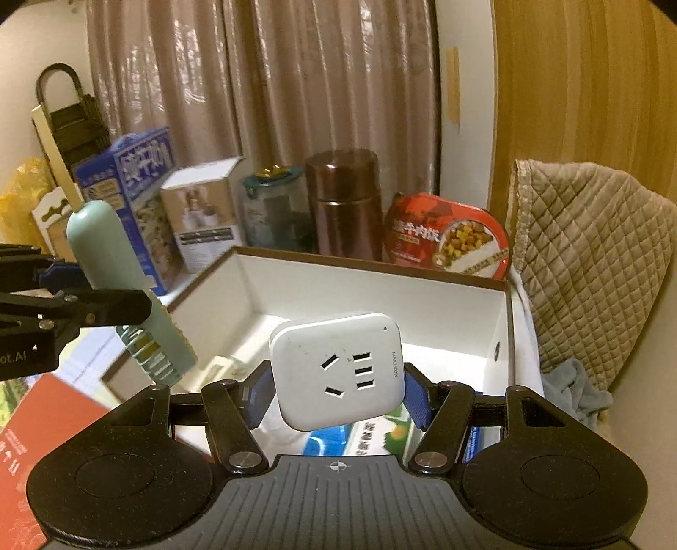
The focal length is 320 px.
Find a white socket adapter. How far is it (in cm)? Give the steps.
Pixel: (337, 369)
Endpoints: (274, 379), (403, 364)
Size in pixels = √((403 - 274)² + (379 - 364)²) = 130 px
Actual size ≈ 4.9 cm
Distance = focal length × actual size / size in pixels = 320 × 4.9 / 130 = 12.1 cm
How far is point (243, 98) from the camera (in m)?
1.112
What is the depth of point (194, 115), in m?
1.257
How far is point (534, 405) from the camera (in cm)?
7.4
